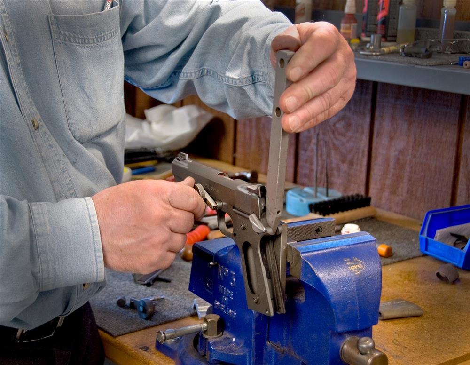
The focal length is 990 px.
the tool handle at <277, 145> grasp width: 1.6 centimetres.
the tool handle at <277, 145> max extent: 17.2 centimetres.
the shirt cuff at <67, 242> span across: 6.4 centimetres.
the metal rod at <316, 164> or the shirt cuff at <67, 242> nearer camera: The shirt cuff.
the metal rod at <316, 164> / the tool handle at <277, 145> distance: 81.6 centimetres.
